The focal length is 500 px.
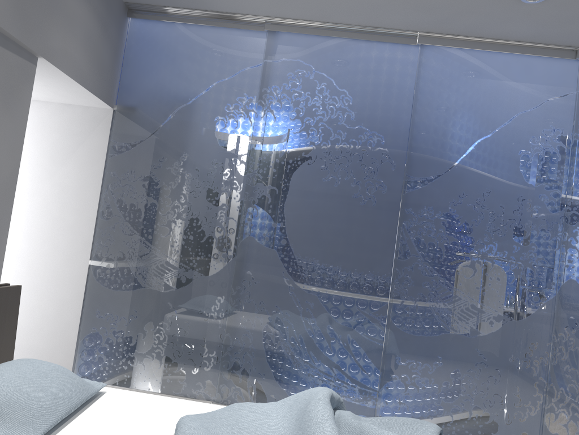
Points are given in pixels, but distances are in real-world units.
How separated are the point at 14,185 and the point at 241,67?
1708 millimetres

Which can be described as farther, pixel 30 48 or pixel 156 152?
pixel 156 152

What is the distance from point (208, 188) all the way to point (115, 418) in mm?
1847

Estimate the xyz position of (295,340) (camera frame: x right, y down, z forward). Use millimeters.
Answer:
(40, 826, 3382)

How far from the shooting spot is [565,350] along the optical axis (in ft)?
10.5

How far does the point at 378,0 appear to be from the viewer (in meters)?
3.08

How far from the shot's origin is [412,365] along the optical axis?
329cm

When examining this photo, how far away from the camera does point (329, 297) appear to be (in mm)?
3386

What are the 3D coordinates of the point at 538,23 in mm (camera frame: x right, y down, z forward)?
(1539, -1196, 3098)

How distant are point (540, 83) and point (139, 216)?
2.89 m

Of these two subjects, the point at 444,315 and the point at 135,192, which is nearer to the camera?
the point at 444,315

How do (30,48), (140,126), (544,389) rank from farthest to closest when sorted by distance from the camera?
(140,126) > (544,389) > (30,48)

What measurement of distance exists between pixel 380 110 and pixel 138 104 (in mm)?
1719

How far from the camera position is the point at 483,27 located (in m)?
3.24

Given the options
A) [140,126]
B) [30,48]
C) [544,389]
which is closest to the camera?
[30,48]

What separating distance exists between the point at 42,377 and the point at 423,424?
5.03 ft

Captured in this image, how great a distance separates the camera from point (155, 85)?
11.8ft

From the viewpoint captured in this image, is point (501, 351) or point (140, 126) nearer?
point (501, 351)

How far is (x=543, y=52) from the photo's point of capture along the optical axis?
338 centimetres

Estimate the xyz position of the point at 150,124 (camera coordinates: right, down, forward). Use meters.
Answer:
(-0.99, -0.67, 3.59)

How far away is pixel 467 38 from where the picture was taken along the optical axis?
3.41 metres

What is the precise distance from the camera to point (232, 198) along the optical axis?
3.50m

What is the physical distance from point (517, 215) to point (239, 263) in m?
1.89
